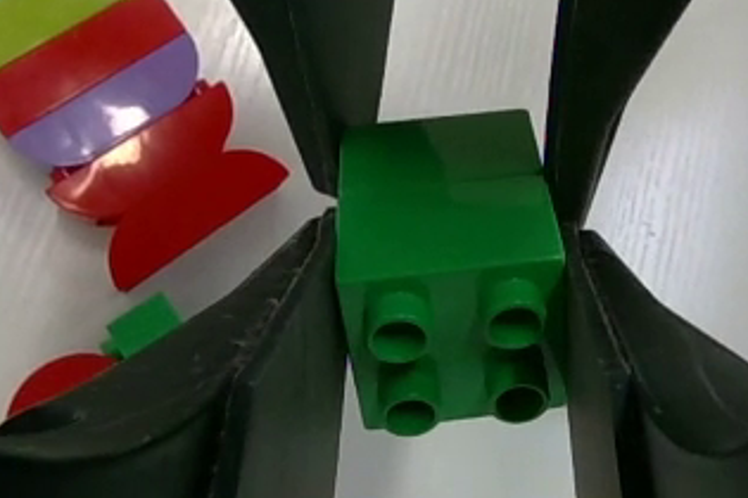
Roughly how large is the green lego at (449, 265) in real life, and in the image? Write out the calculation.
Actual size ~ 4.8 cm
Opposite edges: (431, 120), (469, 417)
Apparent size = sqrt((469 - 431)**2 + (417 - 120)**2) = 299 px
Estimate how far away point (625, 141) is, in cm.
37.6
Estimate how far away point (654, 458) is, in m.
0.067
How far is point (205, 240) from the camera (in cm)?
32.0
